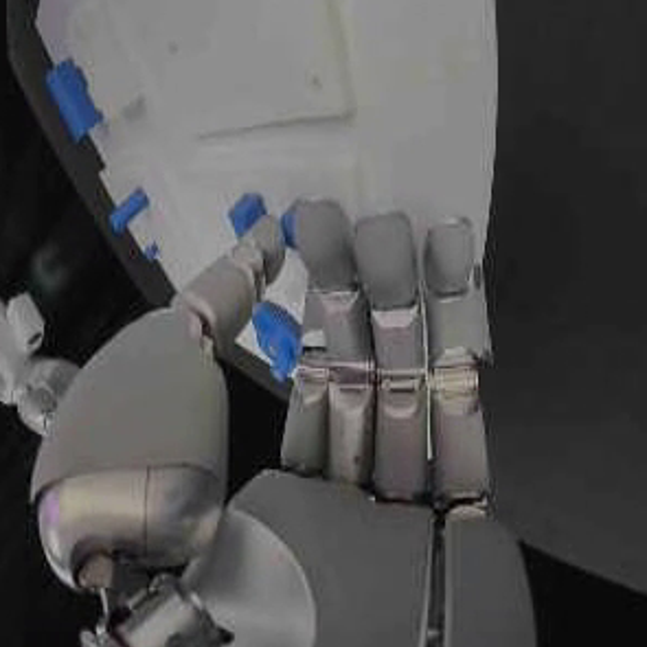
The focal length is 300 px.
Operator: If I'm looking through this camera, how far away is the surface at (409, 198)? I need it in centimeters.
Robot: ~11.2 cm.
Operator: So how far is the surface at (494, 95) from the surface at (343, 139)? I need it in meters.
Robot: ~0.058 m.
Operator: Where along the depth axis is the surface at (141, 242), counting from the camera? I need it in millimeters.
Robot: ~305 mm.
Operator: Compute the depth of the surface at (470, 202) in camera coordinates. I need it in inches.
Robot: ~3.9 in.
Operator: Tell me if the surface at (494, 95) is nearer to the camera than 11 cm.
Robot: Yes.
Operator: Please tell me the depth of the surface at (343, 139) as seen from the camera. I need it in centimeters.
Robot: ~11.0 cm.
